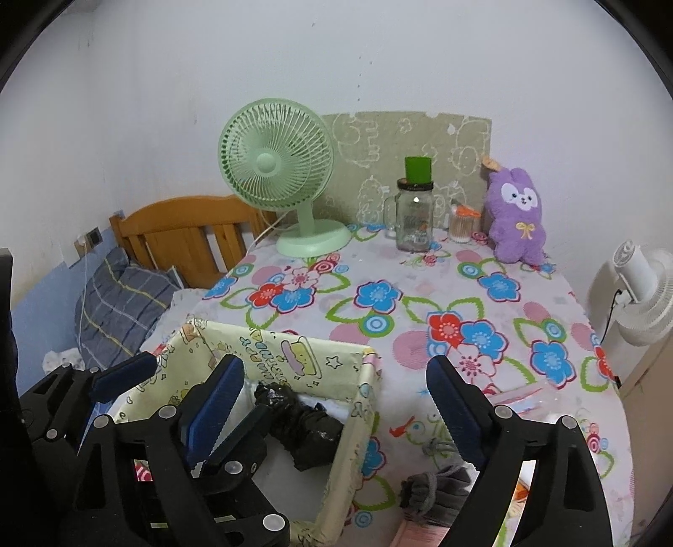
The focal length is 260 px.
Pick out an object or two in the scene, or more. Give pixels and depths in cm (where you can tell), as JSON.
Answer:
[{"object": "white fan", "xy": [644, 295]}, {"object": "black sock roll", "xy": [303, 425], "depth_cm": 19.8}, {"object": "flowered table", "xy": [421, 286], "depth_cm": 41.1}, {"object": "yellow cartoon-print box", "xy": [295, 354], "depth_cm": 21.8}]

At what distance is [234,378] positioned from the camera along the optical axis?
102 millimetres

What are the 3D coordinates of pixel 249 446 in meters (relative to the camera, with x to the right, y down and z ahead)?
(-0.037, 0.068, 0.093)

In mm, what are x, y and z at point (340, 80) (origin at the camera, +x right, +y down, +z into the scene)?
(15, -472, 450)

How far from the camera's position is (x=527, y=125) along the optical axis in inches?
14.73

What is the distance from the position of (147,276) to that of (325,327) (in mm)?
881

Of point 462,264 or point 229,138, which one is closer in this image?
point 229,138

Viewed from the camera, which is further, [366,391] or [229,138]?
[229,138]

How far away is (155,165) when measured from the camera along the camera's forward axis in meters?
0.70

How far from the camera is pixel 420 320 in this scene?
0.34m

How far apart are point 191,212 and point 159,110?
0.41 m

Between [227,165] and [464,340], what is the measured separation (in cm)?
48.8

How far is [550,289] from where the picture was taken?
0.36 meters

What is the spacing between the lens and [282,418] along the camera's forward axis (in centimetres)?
21.2

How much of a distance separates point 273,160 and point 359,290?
0.26 m

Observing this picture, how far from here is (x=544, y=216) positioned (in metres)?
0.48

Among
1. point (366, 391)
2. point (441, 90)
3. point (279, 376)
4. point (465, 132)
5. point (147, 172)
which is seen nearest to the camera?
point (366, 391)

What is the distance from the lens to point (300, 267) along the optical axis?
1.659ft
